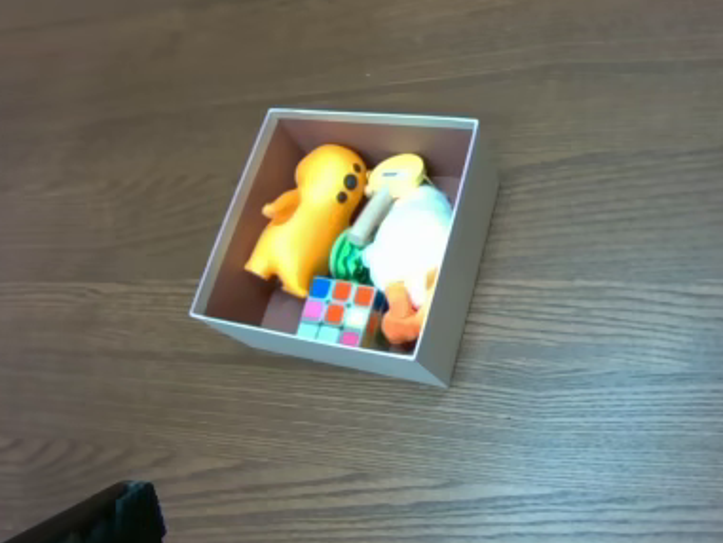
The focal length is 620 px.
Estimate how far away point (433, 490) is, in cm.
46.8
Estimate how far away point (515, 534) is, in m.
0.441
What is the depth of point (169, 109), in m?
0.703
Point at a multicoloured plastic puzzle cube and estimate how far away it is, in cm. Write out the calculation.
Pixel: (342, 310)
Edges: (303, 305), (380, 319)
Span in the image = √((380 - 303)² + (319 - 305)²) = 78 px
Real span ≈ 6.4 cm
Depth = focal length · real span / span in the image = 620 · 6.4 / 78 = 50.9 cm
